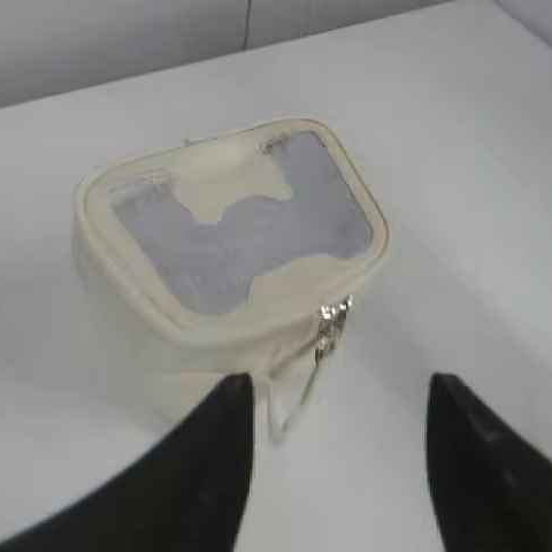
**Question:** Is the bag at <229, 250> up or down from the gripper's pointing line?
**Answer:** down

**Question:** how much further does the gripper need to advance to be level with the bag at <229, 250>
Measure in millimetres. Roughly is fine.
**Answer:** 208

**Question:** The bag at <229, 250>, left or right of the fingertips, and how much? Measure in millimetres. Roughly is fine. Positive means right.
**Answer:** -61

